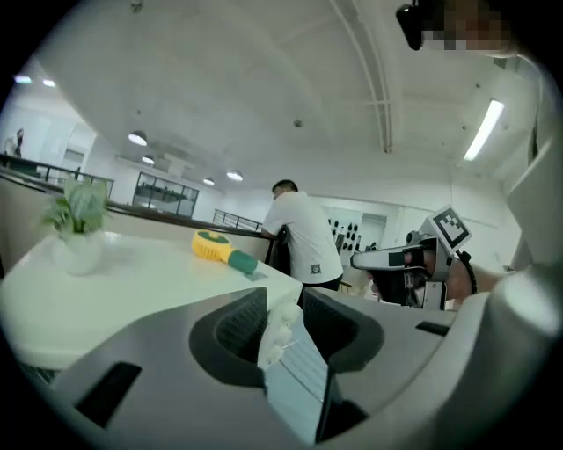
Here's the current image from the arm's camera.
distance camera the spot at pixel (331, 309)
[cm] 7 centimeters
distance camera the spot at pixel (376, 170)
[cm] 264 centimeters
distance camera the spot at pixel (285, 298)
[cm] 21 centimeters
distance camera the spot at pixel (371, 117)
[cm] 195 centimeters
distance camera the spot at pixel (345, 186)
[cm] 306 centimeters
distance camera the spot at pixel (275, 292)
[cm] 20 centimeters
